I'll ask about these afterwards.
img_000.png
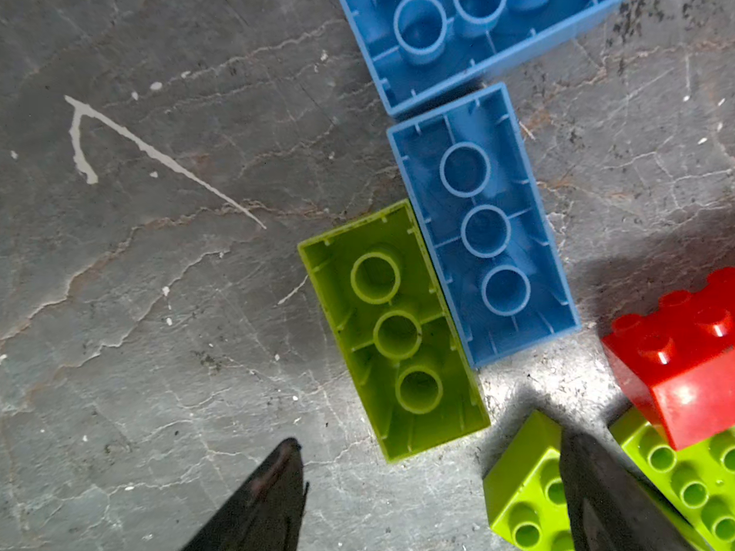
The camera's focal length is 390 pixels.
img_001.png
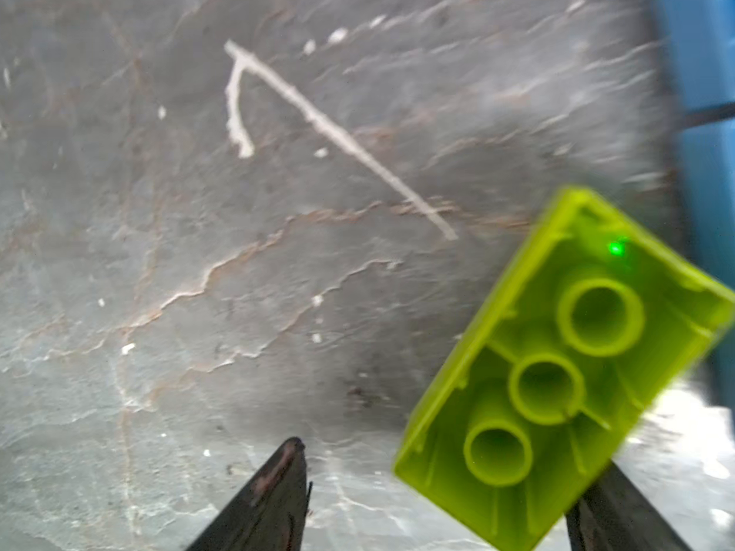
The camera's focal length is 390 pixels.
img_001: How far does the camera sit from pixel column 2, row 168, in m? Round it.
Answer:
0.13 meters, roughly.
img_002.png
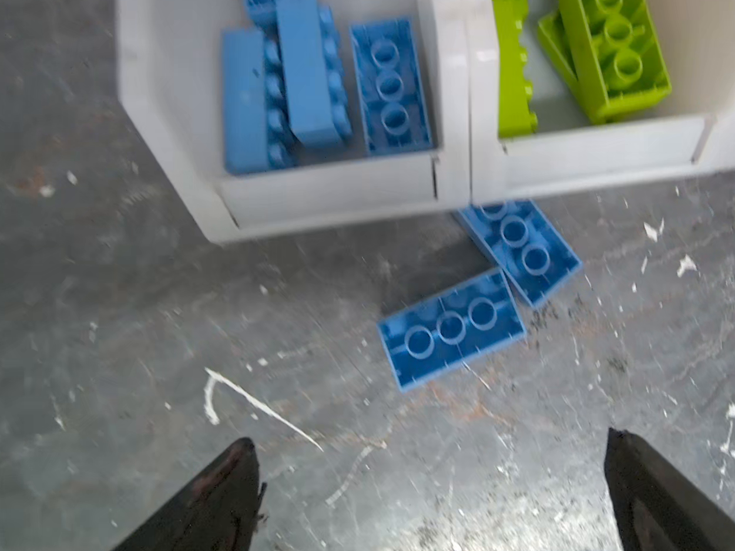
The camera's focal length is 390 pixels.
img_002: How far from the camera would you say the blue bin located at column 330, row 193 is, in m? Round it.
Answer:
0.18 meters or so.
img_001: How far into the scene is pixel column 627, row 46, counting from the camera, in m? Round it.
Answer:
I'd estimate 0.07 meters.
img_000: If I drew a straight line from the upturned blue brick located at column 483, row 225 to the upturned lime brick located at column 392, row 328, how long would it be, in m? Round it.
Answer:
roughly 0.04 meters
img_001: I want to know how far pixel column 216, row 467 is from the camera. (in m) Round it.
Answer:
0.13 meters or so.
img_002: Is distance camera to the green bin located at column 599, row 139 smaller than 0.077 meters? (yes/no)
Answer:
No.
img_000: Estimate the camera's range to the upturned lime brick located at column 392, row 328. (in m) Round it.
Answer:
Looks like 0.11 meters.
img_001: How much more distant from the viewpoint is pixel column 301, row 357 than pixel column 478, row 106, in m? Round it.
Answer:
Around 0.03 meters deeper.
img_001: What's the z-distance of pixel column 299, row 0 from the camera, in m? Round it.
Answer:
Maybe 0.09 meters.
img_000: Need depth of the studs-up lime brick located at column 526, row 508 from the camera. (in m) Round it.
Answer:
Estimated at 0.12 meters.
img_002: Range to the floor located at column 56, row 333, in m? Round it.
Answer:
Estimated at 0.24 meters.
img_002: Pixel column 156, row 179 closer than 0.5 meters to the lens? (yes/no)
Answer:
Yes.
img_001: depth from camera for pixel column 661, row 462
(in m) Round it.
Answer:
Pixel column 661, row 462 sits about 0.09 meters away.
